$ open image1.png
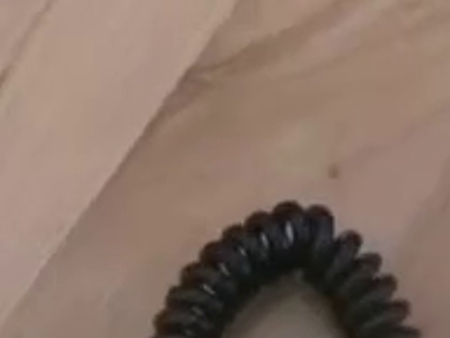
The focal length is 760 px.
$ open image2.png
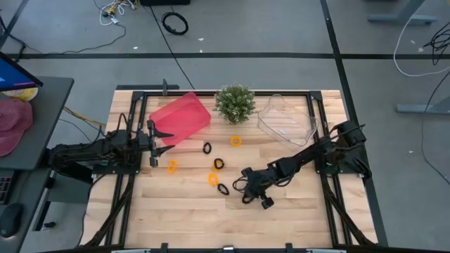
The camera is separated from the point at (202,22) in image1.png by 9.9 cm.
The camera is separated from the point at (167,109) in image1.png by 9.6 cm.
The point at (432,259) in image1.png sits 8.4 cm from the camera.
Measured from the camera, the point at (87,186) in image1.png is 9.4 cm away.
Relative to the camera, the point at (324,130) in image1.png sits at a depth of 9.2 cm.
